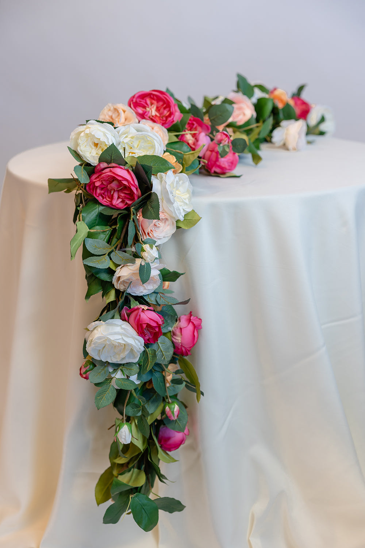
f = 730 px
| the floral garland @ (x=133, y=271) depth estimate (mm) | 1116 |
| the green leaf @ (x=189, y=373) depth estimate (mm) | 1216 |
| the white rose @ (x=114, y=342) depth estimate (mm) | 1107 |
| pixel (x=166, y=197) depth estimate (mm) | 1125 |
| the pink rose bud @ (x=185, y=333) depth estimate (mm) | 1192 |
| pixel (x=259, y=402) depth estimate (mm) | 1289 |
